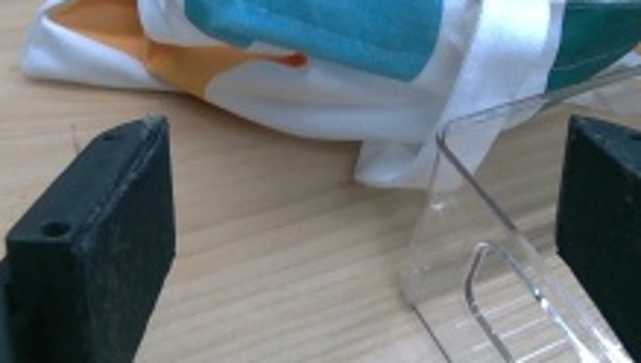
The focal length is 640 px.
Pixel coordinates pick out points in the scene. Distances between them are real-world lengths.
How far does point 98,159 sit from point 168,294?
162 mm

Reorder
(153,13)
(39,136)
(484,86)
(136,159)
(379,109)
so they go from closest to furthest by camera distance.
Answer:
1. (136,159)
2. (484,86)
3. (379,109)
4. (153,13)
5. (39,136)

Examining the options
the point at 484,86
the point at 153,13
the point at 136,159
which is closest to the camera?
the point at 136,159

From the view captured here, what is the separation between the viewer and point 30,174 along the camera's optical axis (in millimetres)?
272

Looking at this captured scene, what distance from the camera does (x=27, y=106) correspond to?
0.985 ft

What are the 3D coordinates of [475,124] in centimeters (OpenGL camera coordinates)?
(4.9, 1.9, -20.4)

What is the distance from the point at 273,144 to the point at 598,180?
0.216 m

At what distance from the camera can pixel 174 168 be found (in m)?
0.282

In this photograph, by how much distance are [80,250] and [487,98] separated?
0.539 feet

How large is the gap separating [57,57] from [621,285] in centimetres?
28.1

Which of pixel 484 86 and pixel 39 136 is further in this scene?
pixel 39 136

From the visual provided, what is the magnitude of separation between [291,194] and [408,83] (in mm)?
81

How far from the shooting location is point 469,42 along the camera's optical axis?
0.200 meters

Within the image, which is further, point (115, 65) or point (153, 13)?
point (115, 65)

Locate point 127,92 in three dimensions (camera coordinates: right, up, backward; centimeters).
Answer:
(-9.8, 4.5, -31.5)

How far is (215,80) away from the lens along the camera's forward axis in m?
0.270

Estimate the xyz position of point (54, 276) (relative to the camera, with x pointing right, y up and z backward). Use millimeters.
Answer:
(-29, -10, -68)

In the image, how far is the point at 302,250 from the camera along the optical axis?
0.851ft

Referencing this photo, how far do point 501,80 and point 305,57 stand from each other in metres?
0.070

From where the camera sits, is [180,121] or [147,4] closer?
[147,4]

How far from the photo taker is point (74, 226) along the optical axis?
0.228 feet

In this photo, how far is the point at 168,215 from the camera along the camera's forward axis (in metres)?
0.100

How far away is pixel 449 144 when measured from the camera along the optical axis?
0.202 metres
